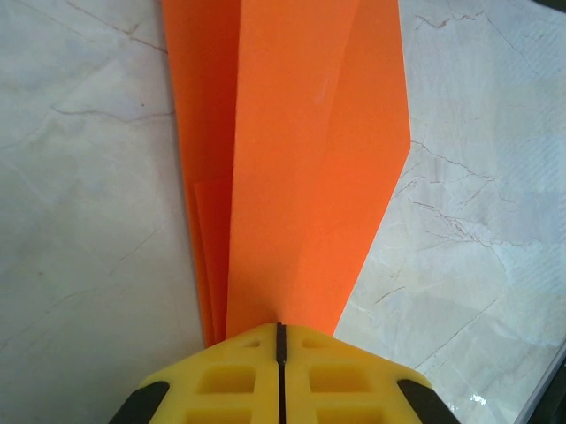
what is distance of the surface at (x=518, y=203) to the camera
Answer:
8.6 inches
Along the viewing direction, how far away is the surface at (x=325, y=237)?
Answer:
4.3 inches
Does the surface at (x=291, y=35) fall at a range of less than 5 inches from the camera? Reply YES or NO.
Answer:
YES
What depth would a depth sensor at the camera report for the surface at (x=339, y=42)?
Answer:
4.2 inches
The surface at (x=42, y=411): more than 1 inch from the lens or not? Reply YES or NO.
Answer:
YES
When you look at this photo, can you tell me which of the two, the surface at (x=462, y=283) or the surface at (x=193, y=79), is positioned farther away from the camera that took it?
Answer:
the surface at (x=462, y=283)
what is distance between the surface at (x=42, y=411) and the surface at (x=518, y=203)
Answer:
9.9 inches
